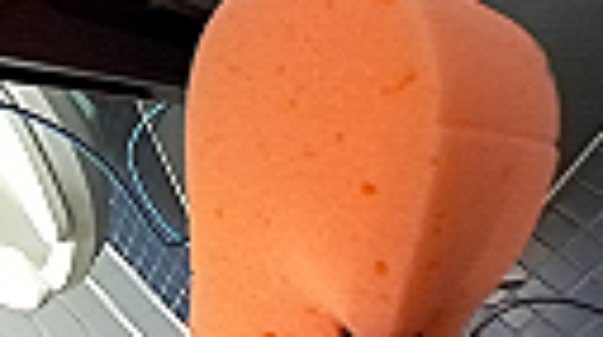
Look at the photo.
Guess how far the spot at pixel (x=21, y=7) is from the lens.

14.7 cm.

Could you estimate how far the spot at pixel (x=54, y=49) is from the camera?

15.9 cm.

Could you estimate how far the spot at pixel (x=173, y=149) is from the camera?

53.3 cm.

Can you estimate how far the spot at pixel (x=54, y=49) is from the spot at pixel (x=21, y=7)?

1.8 cm.

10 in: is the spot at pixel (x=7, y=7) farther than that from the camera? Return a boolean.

False

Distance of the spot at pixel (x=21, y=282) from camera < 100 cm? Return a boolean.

True

